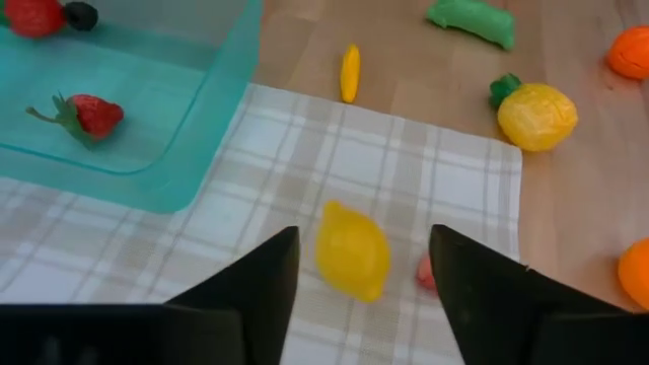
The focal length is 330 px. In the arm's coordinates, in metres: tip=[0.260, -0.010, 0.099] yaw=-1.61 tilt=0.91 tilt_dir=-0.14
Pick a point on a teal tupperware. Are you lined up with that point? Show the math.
Teal tupperware: pixel (163, 60)
Where the gripper would land if lowered vertically: (323, 308)
Error right in the picture ≈ -0.141 m
Error up in the picture ≈ 0.201 m
Picture right, in the arm's axes = (cos(yaw), sin(yaw)) = (cos(-1.61), sin(-1.61)) = (-0.039, -0.999)
Picture up, in the arm's axes = (-sin(yaw), cos(yaw)) = (0.999, -0.039)
Move = error right * picture right + error up * picture up = -0.141 * (-0.039, -0.999) + 0.201 * (0.999, -0.039) = (0.206, 0.133) m
Target = tip + move = (0.260, -0.010) + (0.206, 0.133) = (0.466, 0.123) m
Distance to move = sqrt(0.206^2 + 0.133^2) = 0.245 m
Lined up (within 0.02 m)? 0.245 >= 0.02, so no
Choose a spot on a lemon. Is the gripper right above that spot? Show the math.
Lemon: pixel (352, 249)
Where the gripper would land if lowered vertically: (323, 308)
Error right in the picture ≈ 0.012 m
Error up in the picture ≈ 0.023 m
Picture right, in the arm's axes = (cos(yaw), sin(yaw)) = (cos(-1.61), sin(-1.61)) = (-0.039, -0.999)
Picture up, in the arm's axes = (-sin(yaw), cos(yaw)) = (0.999, -0.039)
Move = error right * picture right + error up * picture up = 0.012 * (-0.039, -0.999) + 0.023 * (0.999, -0.039) = (0.023, -0.013) m
Target = tip + move = (0.260, -0.010) + (0.023, -0.013) = (0.283, -0.023) m
Distance to move = sqrt(0.023^2 + (-0.013)^2) = 0.026 m
Lined up (within 0.02 m)? 0.026 >= 0.02, so no
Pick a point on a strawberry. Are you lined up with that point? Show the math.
Strawberry: pixel (88, 117)
Where the gripper would land if lowered vertically: (323, 308)
Error right in the picture ≈ -0.161 m
Error up in the picture ≈ 0.112 m
Picture right, in the arm's axes = (cos(yaw), sin(yaw)) = (cos(-1.61), sin(-1.61)) = (-0.039, -0.999)
Picture up, in the arm's axes = (-sin(yaw), cos(yaw)) = (0.999, -0.039)
Move = error right * picture right + error up * picture up = -0.161 * (-0.039, -0.999) + 0.112 * (0.999, -0.039) = (0.118, 0.156) m
Target = tip + move = (0.260, -0.010) + (0.118, 0.156) = (0.378, 0.146) m
Distance to move = sqrt(0.118^2 + 0.156^2) = 0.196 m
Lined up (within 0.02 m)? 0.196 >= 0.02, so no
